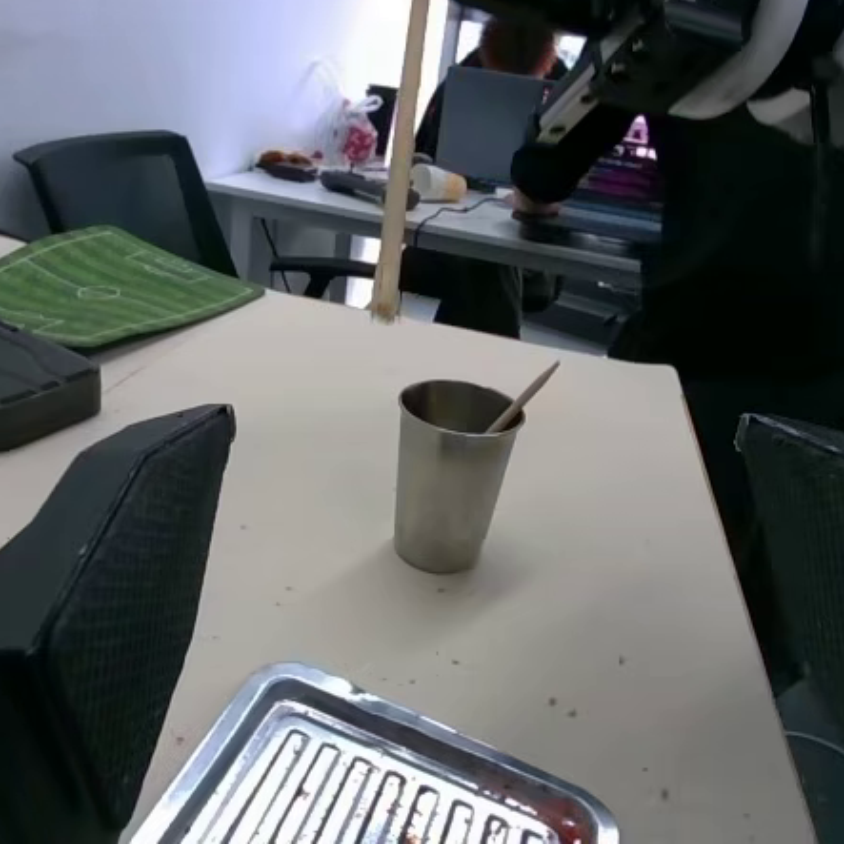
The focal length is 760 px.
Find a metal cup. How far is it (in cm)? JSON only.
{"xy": [450, 463], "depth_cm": 36.3}
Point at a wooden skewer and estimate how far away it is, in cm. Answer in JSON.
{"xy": [502, 423], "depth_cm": 37.3}
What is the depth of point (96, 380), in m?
0.481
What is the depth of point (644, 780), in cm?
28.5
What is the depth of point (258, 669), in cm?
30.2
